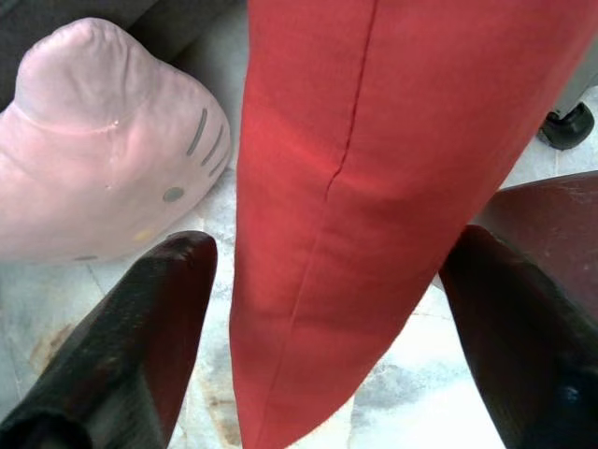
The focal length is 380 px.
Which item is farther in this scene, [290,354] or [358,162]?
[290,354]

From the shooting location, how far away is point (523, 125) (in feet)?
0.214

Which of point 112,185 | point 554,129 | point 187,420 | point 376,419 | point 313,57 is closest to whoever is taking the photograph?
point 313,57

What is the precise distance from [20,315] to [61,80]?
66.2cm

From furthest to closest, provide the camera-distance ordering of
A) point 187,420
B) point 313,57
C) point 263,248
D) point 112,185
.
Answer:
1. point 187,420
2. point 112,185
3. point 263,248
4. point 313,57

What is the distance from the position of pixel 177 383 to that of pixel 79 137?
1.387 ft

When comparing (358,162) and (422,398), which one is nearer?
(358,162)

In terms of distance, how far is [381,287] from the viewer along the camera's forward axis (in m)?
0.081

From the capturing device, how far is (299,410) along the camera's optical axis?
116mm

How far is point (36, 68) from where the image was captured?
1.190ft

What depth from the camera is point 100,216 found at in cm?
50.6

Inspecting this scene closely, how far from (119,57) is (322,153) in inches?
16.51

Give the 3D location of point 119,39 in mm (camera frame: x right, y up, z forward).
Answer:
(-192, 193, 399)

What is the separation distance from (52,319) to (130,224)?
0.405 metres

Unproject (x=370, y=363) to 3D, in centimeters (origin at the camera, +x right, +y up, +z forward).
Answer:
(1.9, -3.8, 10.3)

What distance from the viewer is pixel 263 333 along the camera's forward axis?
0.314ft

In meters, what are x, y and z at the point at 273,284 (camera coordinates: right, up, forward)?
(-0.006, -0.014, 0.086)

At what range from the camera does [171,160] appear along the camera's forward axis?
19.93 inches

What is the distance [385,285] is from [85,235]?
549 mm

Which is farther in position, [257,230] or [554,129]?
[554,129]

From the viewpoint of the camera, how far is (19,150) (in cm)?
40.4

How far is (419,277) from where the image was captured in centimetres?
8.2
